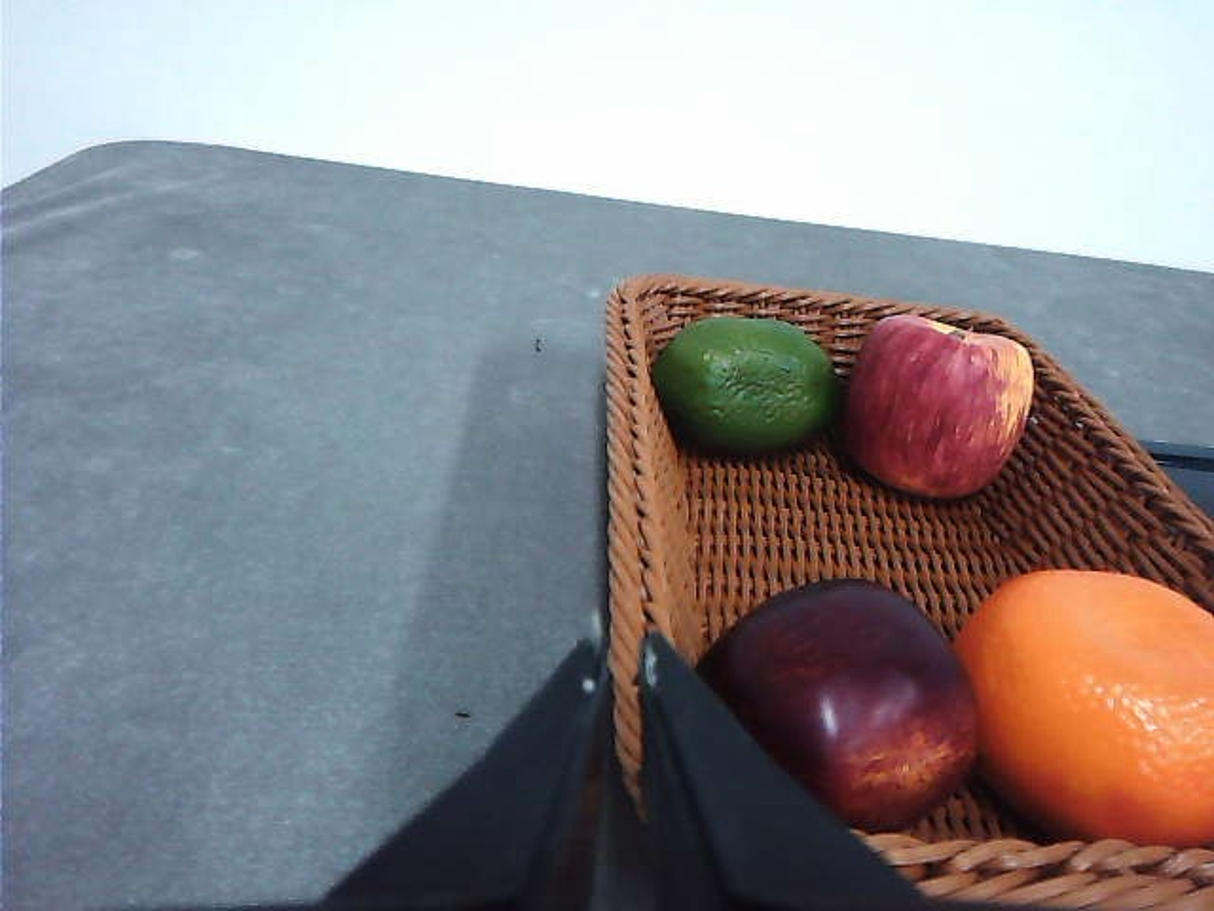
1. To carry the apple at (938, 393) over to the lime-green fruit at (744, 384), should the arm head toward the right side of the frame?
No
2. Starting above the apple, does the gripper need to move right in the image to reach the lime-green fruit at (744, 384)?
No
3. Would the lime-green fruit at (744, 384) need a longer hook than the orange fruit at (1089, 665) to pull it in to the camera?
Yes
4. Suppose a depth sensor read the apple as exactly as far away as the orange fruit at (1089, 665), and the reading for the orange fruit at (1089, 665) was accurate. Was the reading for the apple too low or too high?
Too low
